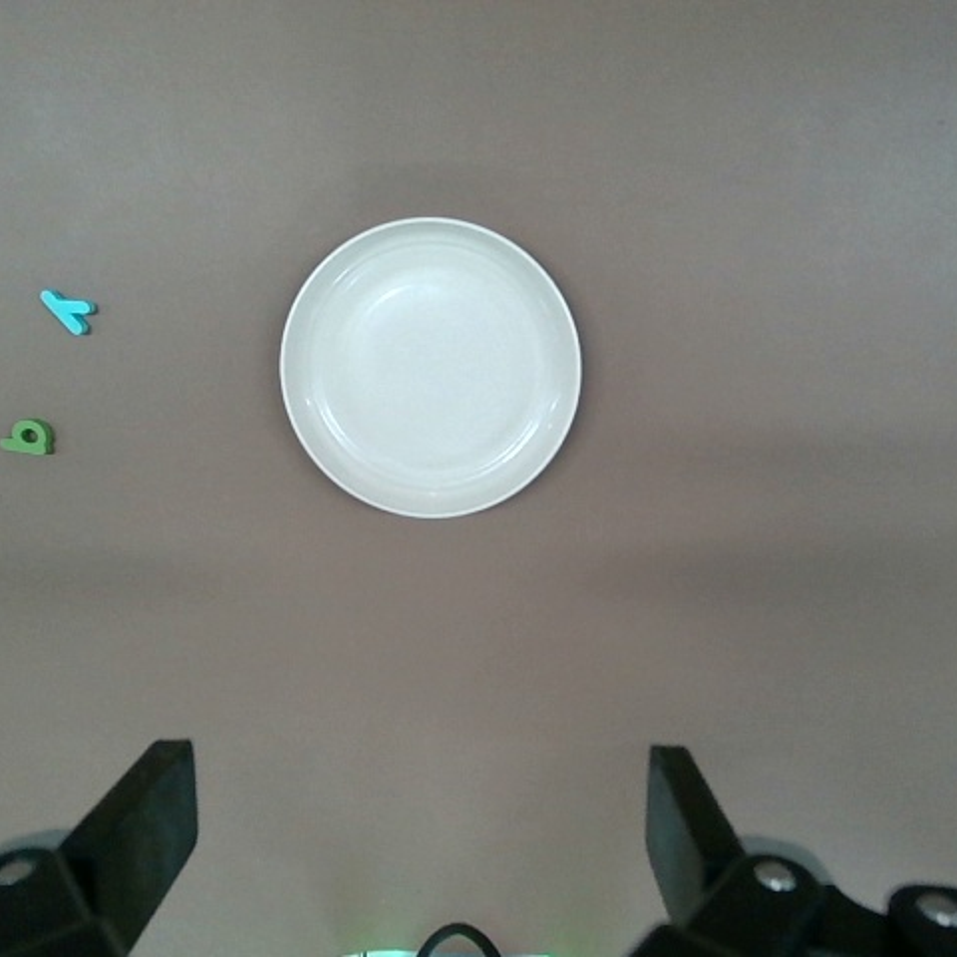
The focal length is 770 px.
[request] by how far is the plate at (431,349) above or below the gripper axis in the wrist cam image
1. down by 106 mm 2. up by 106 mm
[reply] 2. up by 106 mm
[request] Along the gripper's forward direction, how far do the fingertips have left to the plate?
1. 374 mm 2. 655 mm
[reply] 1. 374 mm
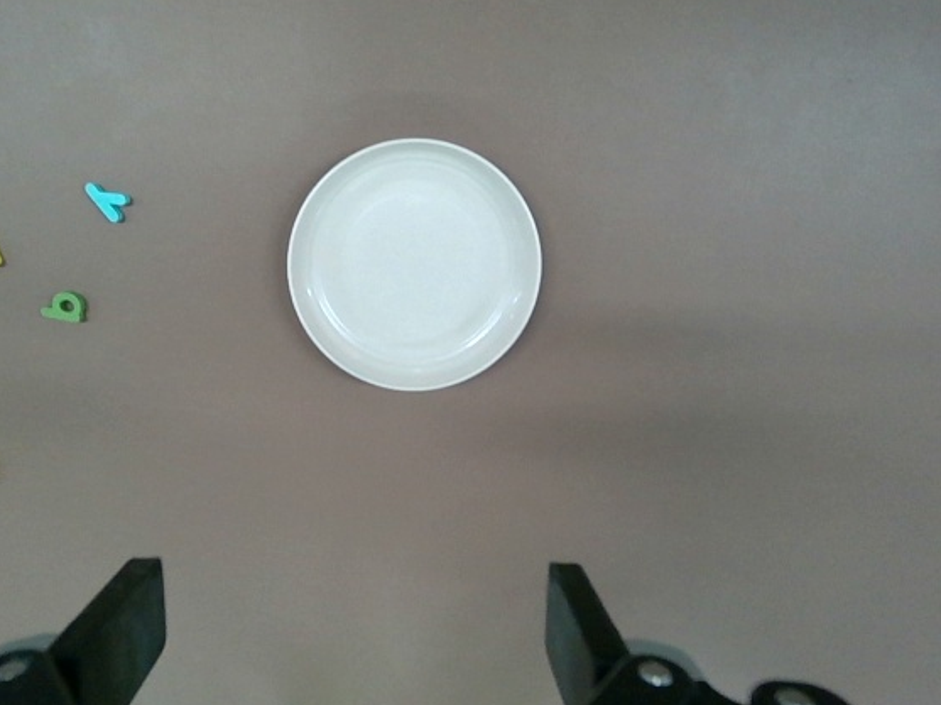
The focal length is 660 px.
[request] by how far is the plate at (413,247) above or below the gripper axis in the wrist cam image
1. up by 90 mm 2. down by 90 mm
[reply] 1. up by 90 mm
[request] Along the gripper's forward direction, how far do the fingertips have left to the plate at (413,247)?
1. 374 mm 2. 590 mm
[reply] 1. 374 mm
